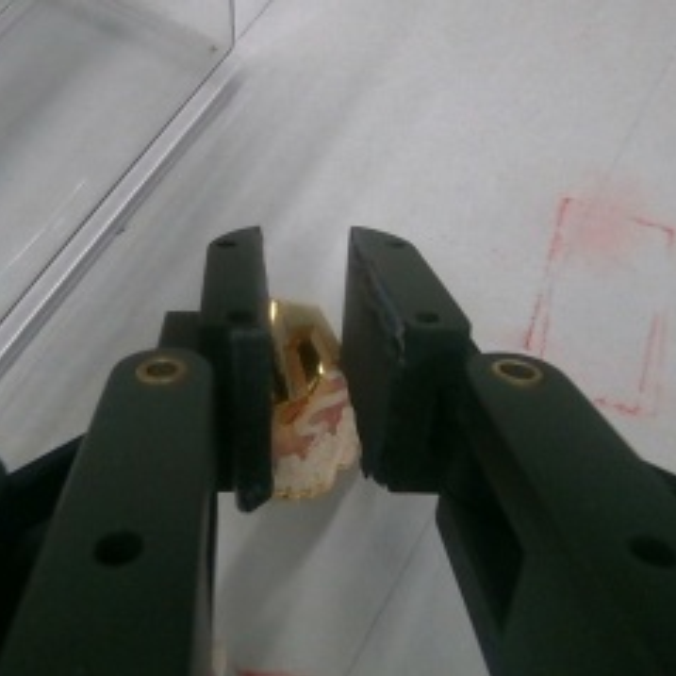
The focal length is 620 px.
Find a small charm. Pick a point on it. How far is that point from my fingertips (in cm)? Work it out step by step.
Where the fingertips would meet: at (290, 313), depth ≈ 10.8 cm
Small charm: at (315, 436), depth ≈ 10.2 cm
Forward = object depth − fingertip depth = 10.2 − 10.8 = -0.6 cm
Right of the fingertips ≈ 0.4 cm
Down from the fingertips ≈ 2.1 cm
Total distance = √(forward² + right² + down²) = √((-0.6)² + 0.4² + 2.1²) = 2.2 cm
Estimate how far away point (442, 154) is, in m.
0.139
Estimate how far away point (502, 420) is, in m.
0.070
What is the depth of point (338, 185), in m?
0.137
